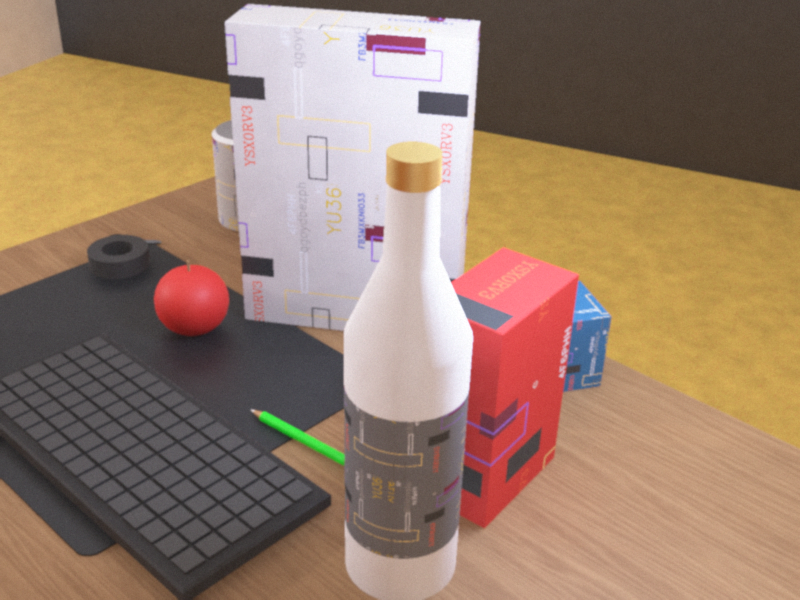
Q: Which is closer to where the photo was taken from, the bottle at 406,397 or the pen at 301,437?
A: I'd say the bottle.
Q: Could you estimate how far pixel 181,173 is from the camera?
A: Approximately 337.0cm.
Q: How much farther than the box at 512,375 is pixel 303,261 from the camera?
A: My estimate is 23.6cm.
